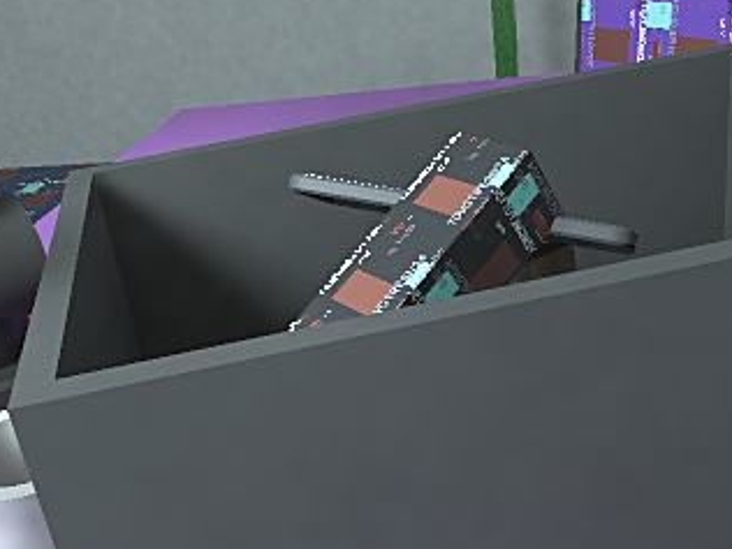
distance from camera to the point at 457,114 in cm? 54.3
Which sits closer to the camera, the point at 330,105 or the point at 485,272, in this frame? point at 485,272
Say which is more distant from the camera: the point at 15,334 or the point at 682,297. point at 15,334
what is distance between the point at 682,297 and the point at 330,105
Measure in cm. 100.4
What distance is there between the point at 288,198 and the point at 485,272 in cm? 17.3
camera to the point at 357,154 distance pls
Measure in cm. 54.0
